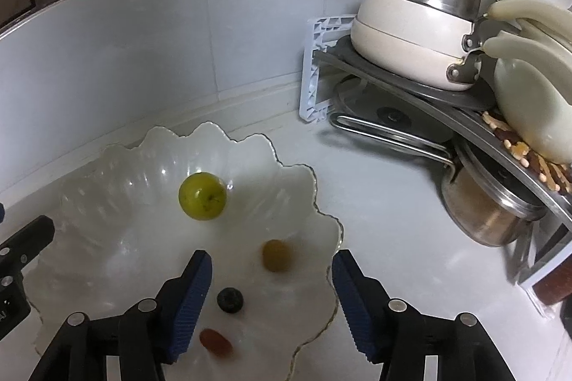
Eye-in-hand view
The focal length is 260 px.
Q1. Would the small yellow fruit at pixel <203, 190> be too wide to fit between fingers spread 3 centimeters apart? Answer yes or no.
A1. Yes.

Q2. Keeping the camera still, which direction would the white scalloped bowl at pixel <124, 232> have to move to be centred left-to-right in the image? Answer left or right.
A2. right

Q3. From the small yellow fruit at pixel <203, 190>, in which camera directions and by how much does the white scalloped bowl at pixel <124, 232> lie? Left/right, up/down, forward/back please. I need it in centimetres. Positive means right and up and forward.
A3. [-9.6, -4.7, +0.6]

